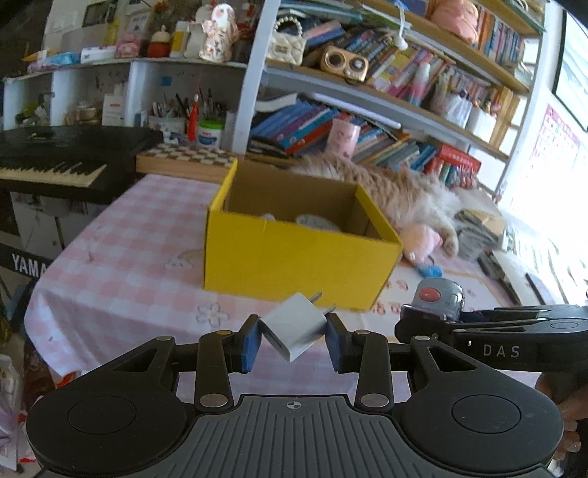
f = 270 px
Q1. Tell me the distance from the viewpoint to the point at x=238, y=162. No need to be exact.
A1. 46 cm.

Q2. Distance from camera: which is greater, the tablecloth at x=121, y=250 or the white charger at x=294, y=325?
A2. The tablecloth.

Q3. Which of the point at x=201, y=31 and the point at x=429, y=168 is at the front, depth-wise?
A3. The point at x=201, y=31.

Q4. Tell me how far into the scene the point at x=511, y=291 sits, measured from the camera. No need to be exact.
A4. 55 cm.

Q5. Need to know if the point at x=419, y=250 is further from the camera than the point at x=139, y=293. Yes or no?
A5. Yes.

